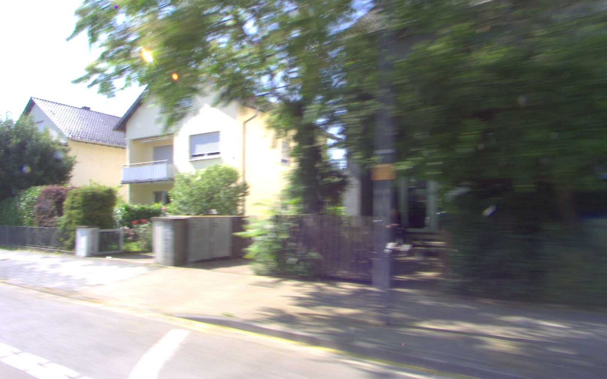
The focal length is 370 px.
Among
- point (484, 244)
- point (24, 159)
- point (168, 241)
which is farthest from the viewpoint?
point (24, 159)

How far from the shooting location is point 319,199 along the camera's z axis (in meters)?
8.18

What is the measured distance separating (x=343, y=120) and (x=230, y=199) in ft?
36.1

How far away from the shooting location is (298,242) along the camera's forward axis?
7.90 meters

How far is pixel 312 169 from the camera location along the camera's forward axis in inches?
314

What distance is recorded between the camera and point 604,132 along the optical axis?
4.49m

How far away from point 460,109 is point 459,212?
3.05 m

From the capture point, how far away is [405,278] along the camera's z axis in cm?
791

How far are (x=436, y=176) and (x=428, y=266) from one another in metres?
4.38

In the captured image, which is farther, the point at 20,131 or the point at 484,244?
the point at 20,131

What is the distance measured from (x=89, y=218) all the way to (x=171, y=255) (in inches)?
188

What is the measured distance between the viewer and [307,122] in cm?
655

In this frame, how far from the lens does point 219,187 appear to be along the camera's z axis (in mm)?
18782

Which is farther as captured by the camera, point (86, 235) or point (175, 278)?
point (86, 235)

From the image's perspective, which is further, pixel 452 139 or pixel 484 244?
pixel 484 244

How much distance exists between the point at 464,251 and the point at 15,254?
1413 centimetres

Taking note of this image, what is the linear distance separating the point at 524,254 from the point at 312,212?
12.9ft

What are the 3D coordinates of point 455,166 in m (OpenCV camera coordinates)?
(2.30, -0.33, 5.71)

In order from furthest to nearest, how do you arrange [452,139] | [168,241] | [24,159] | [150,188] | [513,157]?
1. [150,188]
2. [24,159]
3. [168,241]
4. [452,139]
5. [513,157]

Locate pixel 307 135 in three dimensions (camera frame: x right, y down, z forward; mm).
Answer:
(84, -1062, 7704)

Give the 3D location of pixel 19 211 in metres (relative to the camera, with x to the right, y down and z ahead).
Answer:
(-11.91, 0.89, 14.93)

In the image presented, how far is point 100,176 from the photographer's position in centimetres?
2877

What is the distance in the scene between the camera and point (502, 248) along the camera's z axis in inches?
234
